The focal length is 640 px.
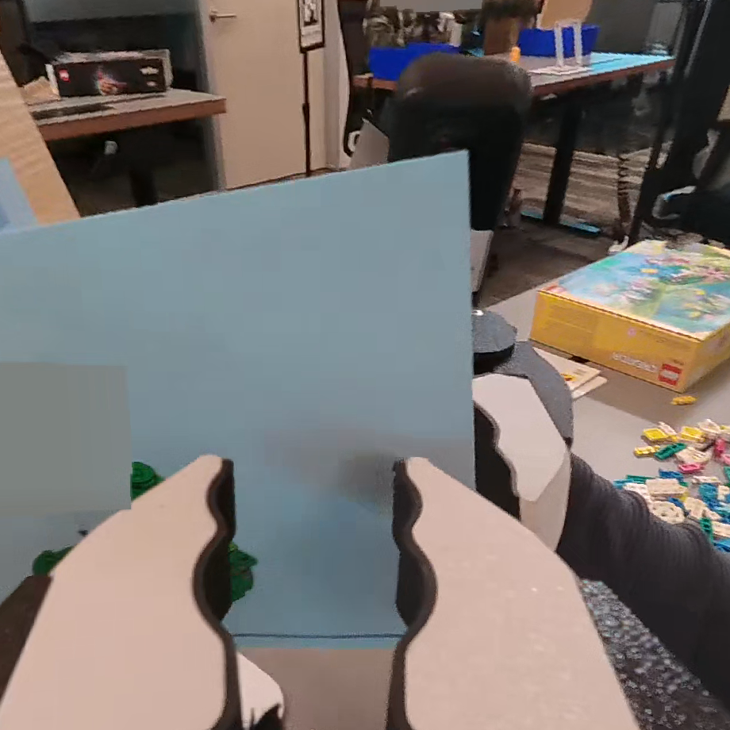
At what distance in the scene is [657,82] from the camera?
13.130 feet

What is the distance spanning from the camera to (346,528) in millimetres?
155

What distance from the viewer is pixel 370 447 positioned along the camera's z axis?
0.486ft

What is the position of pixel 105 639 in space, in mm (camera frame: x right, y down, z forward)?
(-34, 36, 74)

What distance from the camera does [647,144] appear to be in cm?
391.1

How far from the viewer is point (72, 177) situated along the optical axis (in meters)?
1.550

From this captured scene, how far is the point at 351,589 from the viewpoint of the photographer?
16.0 centimetres

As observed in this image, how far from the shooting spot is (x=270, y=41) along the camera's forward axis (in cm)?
440.4

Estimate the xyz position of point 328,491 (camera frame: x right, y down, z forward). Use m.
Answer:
(-0.010, 0.033, 0.153)

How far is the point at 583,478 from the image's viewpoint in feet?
1.070

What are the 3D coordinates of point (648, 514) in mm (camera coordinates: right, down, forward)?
(149, 85, 344)

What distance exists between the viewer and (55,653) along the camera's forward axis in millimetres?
71
